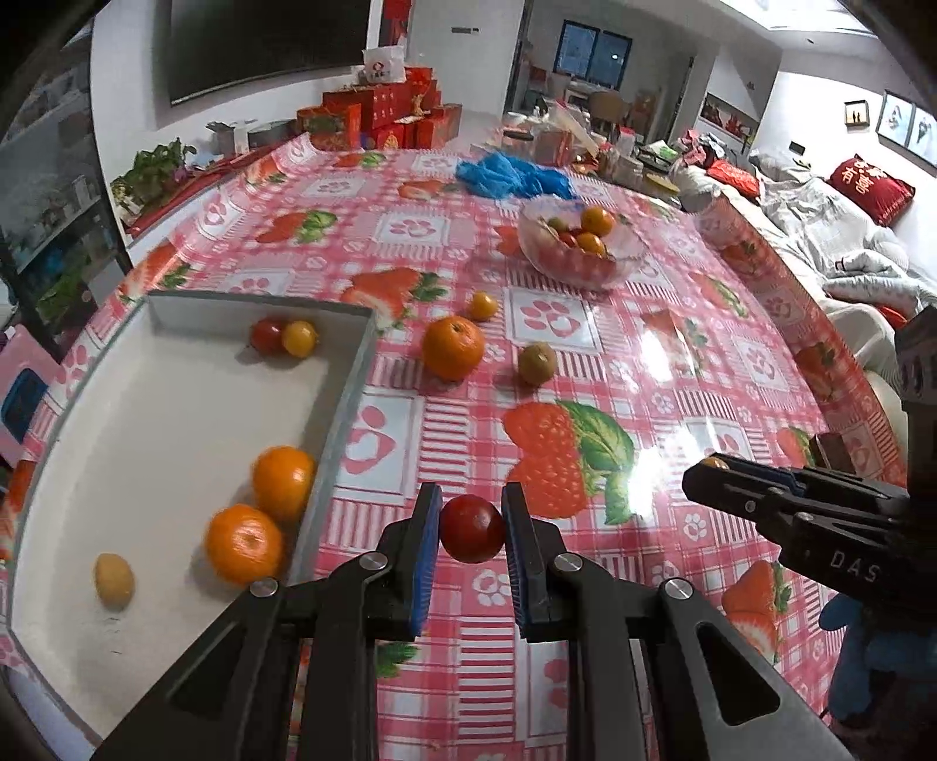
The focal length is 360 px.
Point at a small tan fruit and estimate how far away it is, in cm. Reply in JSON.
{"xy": [538, 360], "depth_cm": 21.7}
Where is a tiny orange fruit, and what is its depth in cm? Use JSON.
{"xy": [242, 540], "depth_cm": 11.9}
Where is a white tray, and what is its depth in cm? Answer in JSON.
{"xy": [161, 434], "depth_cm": 16.6}
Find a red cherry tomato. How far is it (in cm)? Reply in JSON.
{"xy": [469, 521], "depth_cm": 10.6}
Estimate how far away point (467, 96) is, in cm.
322.5
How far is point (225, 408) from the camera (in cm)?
18.7
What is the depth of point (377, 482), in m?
0.180
